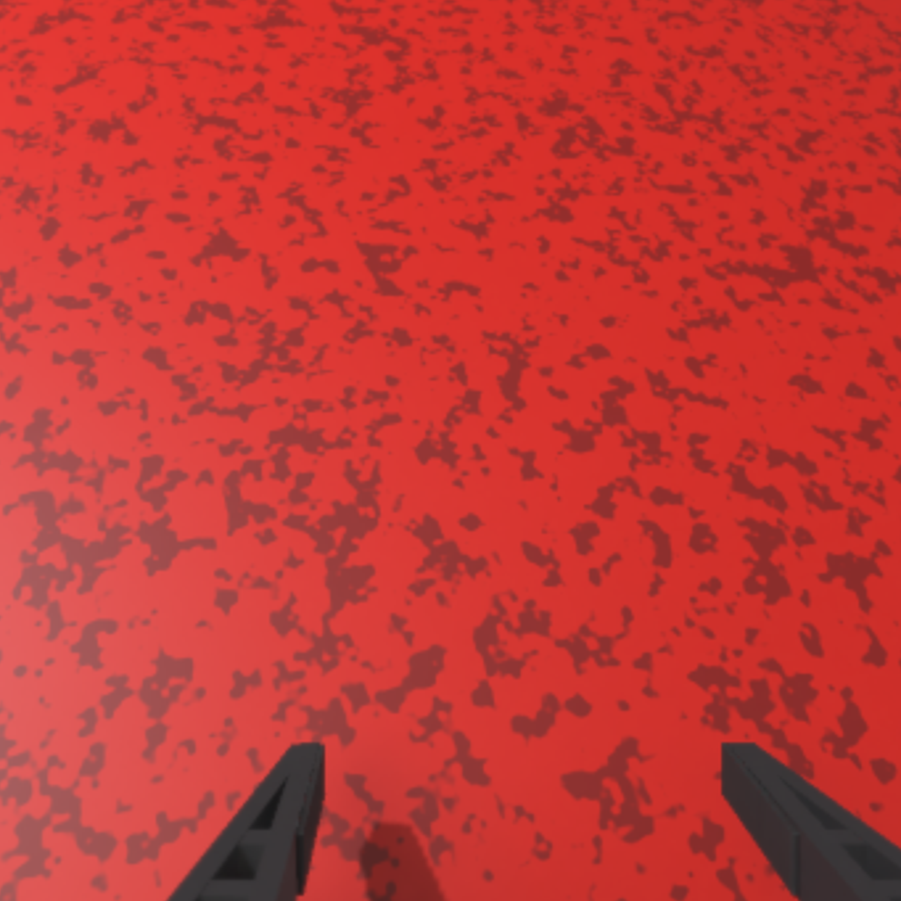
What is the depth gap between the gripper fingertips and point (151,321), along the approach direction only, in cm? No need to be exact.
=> Looks like 8 centimeters.
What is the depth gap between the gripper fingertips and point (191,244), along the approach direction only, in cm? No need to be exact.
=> Looks like 10 centimeters.
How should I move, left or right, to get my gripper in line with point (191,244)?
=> From what I can see, left.
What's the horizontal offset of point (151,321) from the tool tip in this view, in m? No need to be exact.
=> Roughly 0.09 meters left.
